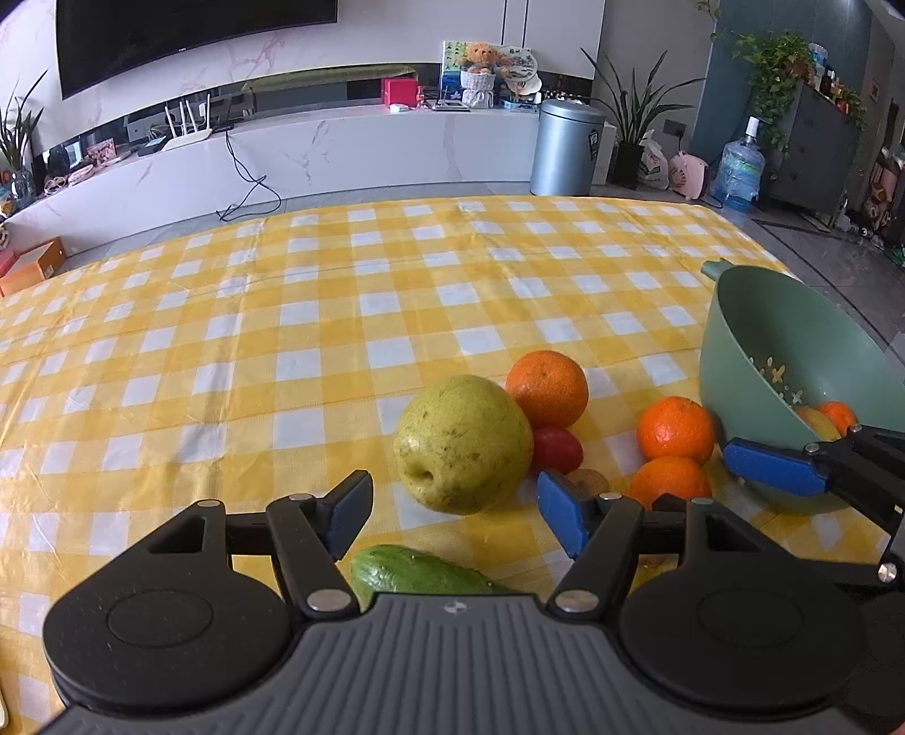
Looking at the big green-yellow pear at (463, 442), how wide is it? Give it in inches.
around 2.4 inches

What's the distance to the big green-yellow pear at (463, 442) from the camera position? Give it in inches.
around 6.7 inches

